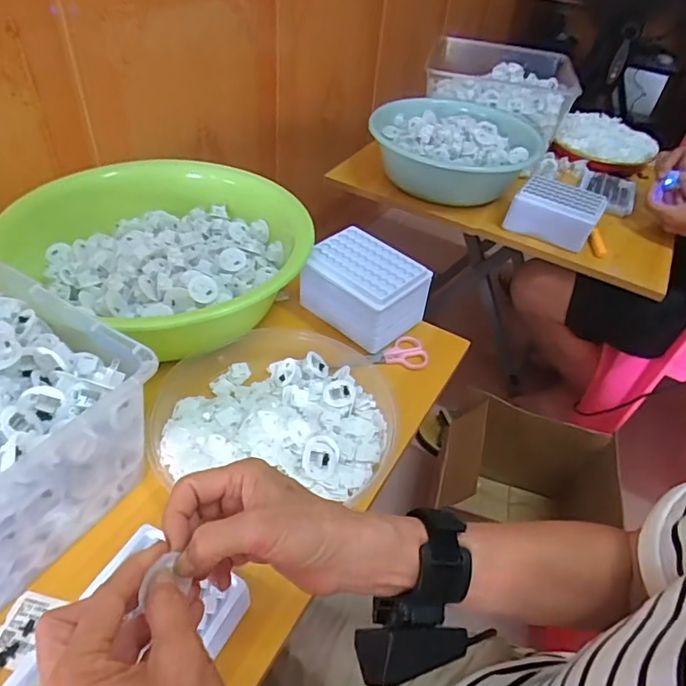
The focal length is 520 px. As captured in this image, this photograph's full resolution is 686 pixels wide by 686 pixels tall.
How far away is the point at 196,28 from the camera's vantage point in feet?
2.94

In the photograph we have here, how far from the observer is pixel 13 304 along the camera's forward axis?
43.5 cm

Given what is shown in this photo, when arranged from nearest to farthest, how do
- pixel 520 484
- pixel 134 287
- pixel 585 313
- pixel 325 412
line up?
pixel 325 412
pixel 134 287
pixel 585 313
pixel 520 484

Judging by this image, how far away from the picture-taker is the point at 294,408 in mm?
529

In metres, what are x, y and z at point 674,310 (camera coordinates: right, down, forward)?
(0.564, -0.056, 0.876)

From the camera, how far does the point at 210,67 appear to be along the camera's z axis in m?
1.01

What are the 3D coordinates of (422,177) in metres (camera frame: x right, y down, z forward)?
(0.129, -0.270, 0.839)

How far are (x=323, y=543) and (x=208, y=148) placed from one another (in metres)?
1.14

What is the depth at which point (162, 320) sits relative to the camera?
1.543 ft

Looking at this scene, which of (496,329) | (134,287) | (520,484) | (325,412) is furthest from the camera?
(496,329)

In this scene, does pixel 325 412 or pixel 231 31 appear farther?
pixel 231 31

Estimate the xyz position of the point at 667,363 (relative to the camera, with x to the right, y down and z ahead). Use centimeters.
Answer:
(55.9, 3.6, 88.9)

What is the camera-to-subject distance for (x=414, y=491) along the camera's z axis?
1095 mm

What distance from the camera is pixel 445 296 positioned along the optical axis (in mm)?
1415

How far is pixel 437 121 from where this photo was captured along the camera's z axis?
906mm

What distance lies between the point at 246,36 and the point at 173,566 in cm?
94.1

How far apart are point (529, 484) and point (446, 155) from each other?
2.160 feet

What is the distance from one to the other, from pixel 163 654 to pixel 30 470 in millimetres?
176

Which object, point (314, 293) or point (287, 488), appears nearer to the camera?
point (287, 488)

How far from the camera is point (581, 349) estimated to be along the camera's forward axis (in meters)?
1.03

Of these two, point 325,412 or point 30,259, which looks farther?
point 30,259

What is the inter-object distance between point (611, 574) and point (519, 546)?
6.0cm

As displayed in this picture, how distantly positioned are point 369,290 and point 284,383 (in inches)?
5.45
